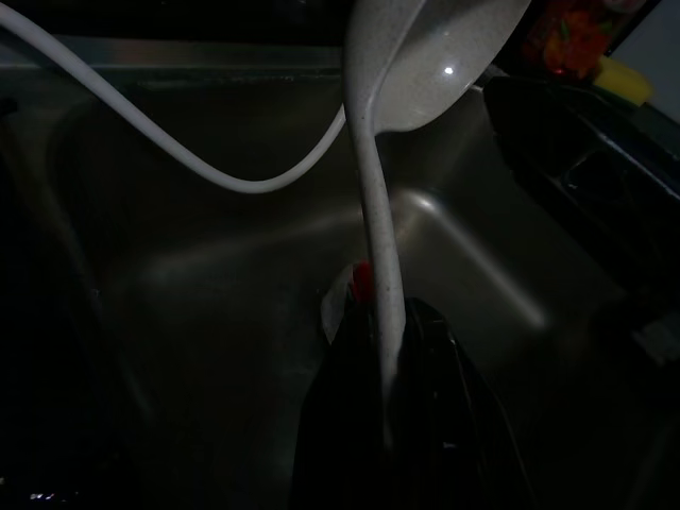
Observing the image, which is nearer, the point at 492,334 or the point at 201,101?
the point at 201,101

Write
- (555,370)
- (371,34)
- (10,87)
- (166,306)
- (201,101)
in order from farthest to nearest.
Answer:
1. (555,370)
2. (166,306)
3. (201,101)
4. (10,87)
5. (371,34)

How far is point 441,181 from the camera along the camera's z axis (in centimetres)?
54.1

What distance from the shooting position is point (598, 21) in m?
0.485

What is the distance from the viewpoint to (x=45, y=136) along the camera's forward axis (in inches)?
8.46

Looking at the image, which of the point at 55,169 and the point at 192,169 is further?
the point at 192,169

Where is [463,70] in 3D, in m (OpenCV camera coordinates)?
(0.042, -0.064, 0.150)

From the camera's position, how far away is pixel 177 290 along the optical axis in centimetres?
37.0

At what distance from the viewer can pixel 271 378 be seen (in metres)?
0.359

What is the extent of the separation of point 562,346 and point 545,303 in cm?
5.3

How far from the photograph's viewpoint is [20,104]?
0.692 feet

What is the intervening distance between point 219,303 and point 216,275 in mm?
28

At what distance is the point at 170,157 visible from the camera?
0.966 ft

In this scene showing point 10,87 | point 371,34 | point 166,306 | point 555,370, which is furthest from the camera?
point 555,370

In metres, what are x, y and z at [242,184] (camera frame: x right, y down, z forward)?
(-0.075, -0.052, 0.320)

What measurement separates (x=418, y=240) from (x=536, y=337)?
0.571 ft

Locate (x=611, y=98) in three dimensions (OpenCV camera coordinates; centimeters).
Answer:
(33.9, -19.8, 54.4)

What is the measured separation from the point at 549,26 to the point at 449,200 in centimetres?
22.7

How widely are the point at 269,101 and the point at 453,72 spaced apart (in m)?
0.204

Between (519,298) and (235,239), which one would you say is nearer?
(235,239)

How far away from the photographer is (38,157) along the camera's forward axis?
0.209 m

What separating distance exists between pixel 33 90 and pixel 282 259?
25.3 centimetres

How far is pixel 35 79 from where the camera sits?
0.718ft
